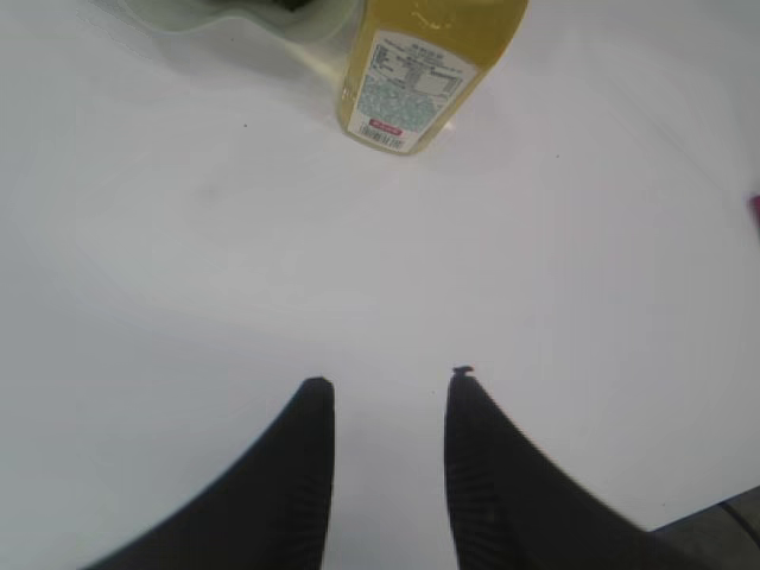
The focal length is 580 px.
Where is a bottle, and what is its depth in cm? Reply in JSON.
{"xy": [423, 52], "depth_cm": 22.7}
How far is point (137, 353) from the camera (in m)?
0.306
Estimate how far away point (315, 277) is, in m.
0.328
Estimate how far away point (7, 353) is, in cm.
29.4
